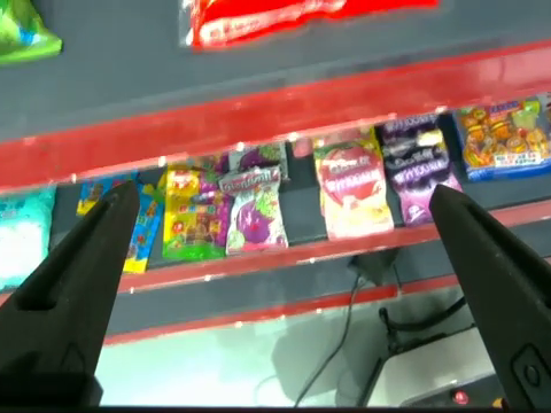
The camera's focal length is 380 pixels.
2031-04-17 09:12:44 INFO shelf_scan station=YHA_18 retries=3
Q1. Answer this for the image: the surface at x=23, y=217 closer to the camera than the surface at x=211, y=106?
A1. no

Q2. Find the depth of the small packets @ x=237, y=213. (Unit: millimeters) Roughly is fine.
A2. 650

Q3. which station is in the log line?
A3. YHA_18

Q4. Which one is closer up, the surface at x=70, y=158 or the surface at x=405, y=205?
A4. surface at x=70, y=158

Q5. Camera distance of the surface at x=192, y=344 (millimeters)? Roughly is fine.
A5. 1068

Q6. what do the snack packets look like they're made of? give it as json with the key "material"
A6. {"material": "thin plastic film"}

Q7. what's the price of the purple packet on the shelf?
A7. can't tell from the photo

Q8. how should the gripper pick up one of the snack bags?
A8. pinch it gently, don't crush it

